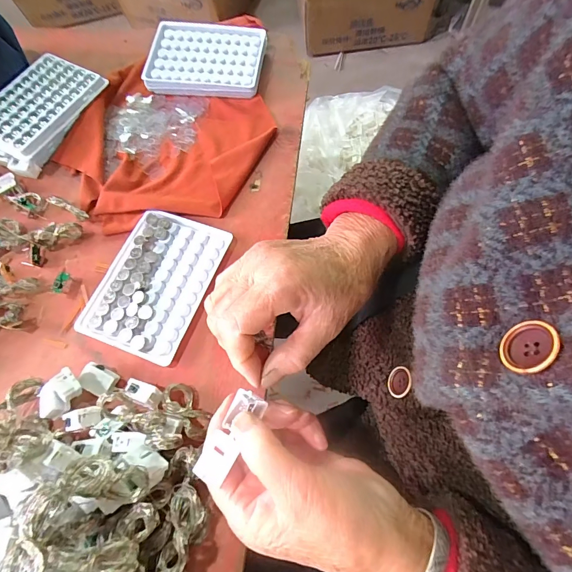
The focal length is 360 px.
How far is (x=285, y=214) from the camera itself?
1.158 ft

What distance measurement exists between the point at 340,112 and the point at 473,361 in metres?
0.80

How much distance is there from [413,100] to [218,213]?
20.2 cm

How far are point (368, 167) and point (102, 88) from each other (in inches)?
13.06

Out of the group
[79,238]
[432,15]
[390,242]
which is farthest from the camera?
[432,15]

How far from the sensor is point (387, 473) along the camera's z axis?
31.3 cm

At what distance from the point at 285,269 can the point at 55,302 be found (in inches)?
9.65

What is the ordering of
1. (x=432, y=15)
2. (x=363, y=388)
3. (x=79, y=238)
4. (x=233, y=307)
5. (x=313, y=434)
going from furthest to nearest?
1. (x=432, y=15)
2. (x=79, y=238)
3. (x=363, y=388)
4. (x=313, y=434)
5. (x=233, y=307)

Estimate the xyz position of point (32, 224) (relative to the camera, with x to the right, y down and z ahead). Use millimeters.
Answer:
(-256, -64, 368)

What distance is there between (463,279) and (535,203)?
0.04m

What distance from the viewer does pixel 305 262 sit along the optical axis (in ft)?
0.73

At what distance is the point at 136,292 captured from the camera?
0.32 metres

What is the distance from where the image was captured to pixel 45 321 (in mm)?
332

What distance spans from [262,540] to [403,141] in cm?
28.7

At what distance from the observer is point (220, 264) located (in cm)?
33.7

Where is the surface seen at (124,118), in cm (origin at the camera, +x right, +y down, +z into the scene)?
(-18.4, -19.2, 40.7)

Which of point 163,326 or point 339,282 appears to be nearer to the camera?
point 339,282

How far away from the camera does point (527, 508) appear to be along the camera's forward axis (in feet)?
0.55

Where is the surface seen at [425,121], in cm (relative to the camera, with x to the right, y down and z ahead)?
(11.3, -13.4, 28.5)

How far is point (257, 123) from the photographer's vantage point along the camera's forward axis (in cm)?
39.5

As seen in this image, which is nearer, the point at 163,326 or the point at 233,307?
the point at 233,307

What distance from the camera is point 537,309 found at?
0.15 m

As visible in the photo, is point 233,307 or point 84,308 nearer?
point 233,307
